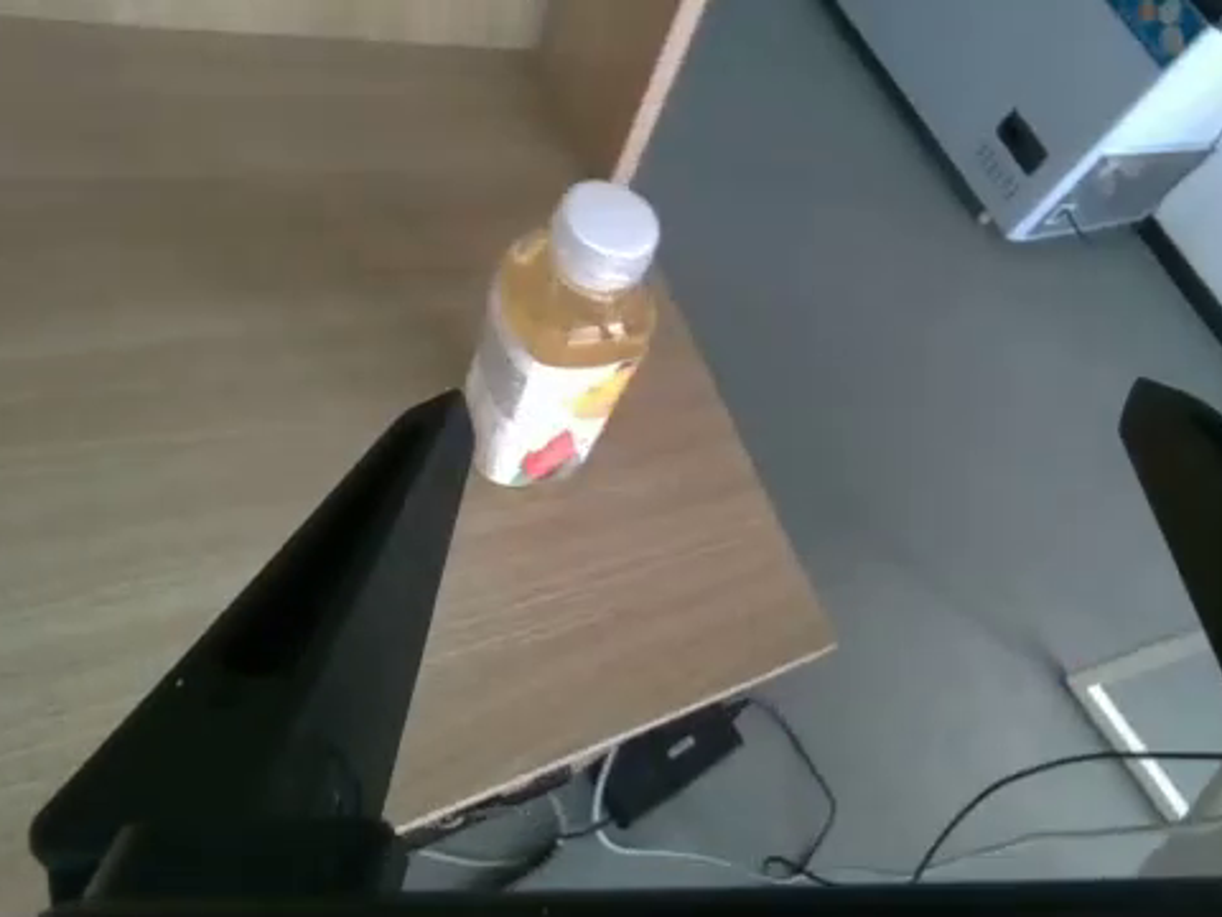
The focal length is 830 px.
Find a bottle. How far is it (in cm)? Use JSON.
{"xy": [568, 322], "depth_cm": 33.5}
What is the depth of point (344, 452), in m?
0.424
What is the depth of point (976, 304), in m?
2.095
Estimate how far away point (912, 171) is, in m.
2.318
